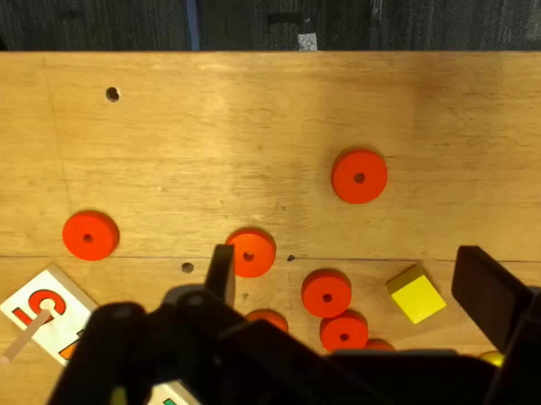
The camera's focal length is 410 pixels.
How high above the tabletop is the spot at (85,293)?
approx. 0.0 in
